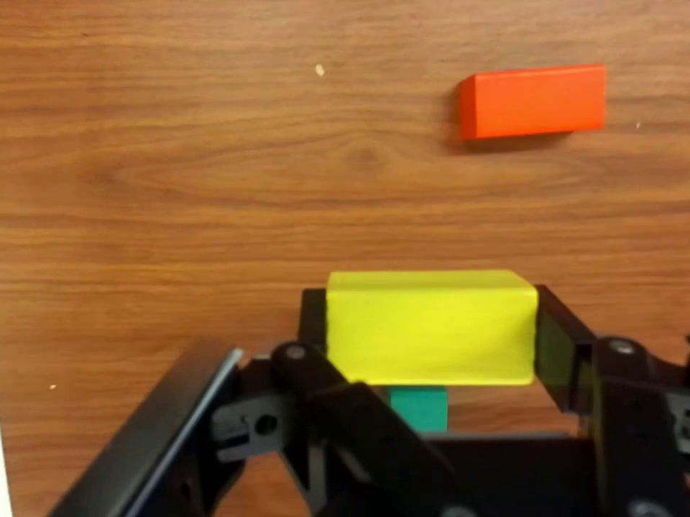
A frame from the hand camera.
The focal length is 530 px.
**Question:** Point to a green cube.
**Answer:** (424, 411)

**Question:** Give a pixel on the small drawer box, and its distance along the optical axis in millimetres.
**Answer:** I'd need a view that shows the small drawer box, and this one doesn't.

